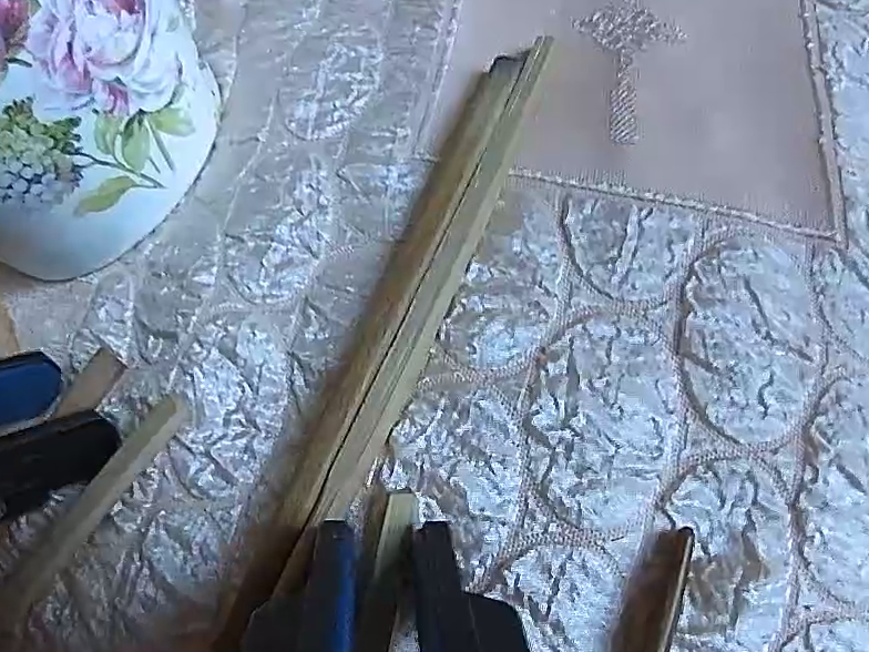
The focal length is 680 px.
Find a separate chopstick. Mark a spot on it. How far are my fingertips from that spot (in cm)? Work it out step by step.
Where the fingertips would meet: at (373, 559), depth: about 12.9 cm
Separate chopstick: at (427, 267), depth: about 14.6 cm
Forward = object depth - fingertip depth = 14.6 - 12.9 = 1.7 cm
Right of the fingertips: about 1.2 cm
Down from the fingertips: about -5.9 cm
Total distance = sqrt(forward^2 + right^2 + down^2) = sqrt(1.7^2 + 1.2^2 + (-5.9)^2) = 6.3 cm
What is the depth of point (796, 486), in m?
0.11
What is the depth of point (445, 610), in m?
0.09
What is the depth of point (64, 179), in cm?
15.2
